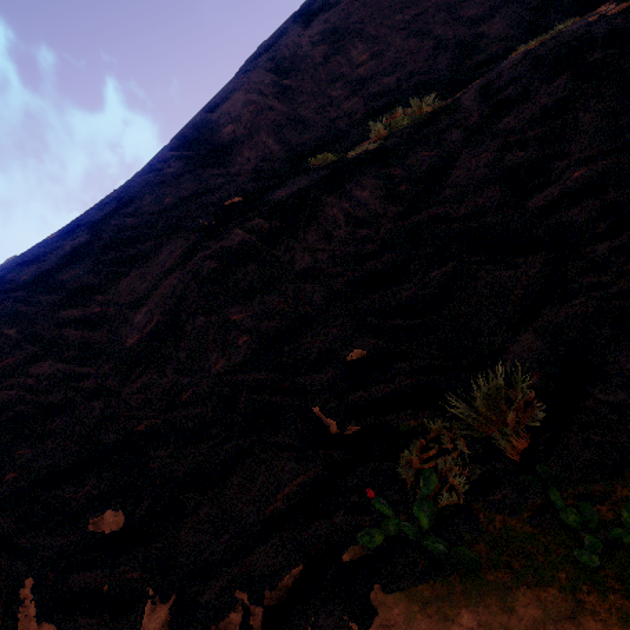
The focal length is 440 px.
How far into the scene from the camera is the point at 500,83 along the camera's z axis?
681cm

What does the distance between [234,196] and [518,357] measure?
5902 mm

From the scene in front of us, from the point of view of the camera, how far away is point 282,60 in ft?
35.5

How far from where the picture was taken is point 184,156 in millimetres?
9746

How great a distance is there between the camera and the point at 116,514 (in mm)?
4344

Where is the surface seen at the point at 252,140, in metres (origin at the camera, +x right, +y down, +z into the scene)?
(-1.47, -4.04, 9.88)

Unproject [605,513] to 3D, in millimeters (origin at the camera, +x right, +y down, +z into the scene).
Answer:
(1783, 1208, 2871)

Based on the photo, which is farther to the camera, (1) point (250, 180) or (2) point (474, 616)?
(1) point (250, 180)

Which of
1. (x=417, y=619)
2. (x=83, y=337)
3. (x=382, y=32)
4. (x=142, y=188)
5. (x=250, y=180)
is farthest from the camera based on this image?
(x=382, y=32)

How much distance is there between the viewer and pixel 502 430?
3.57 m

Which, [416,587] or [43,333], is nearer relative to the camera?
[416,587]

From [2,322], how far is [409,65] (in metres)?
9.67

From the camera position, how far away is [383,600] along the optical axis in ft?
9.70

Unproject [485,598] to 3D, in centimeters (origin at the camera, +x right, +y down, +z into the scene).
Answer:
(99, 165, 272)

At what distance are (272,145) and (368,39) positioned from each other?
3.72m

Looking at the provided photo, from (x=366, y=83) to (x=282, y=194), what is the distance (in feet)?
16.2

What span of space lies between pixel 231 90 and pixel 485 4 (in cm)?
605

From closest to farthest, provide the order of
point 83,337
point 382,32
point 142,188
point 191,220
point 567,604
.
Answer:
point 567,604 → point 83,337 → point 191,220 → point 142,188 → point 382,32

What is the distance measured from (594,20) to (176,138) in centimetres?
836

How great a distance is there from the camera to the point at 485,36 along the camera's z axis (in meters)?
9.28

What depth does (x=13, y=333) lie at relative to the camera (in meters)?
6.81

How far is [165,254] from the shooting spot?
7203 millimetres

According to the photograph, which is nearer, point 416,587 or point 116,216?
point 416,587
